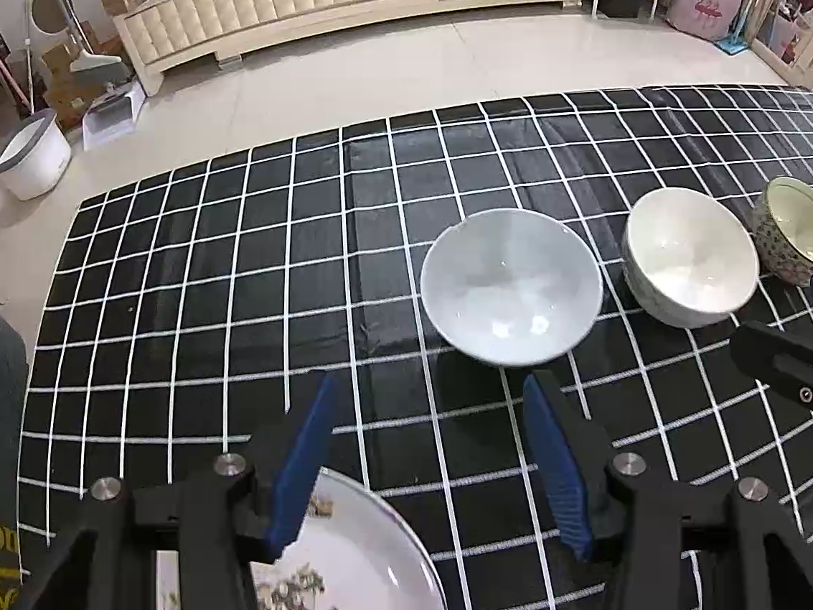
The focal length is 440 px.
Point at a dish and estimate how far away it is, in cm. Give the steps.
Position in the image: (509, 284)
Opposite edges: (432, 247), (590, 326)
Apparent size = √((590 - 432)² + (326 - 247)²) = 177 px
True size ≈ 11.4 cm
Depth = focal length · true size / apparent size = 440 · 11.4 / 177 = 28.3 cm
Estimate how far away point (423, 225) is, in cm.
37.0
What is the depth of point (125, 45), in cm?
116.1
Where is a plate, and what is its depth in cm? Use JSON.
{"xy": [354, 608], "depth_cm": 19.2}
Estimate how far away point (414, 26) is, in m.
1.42
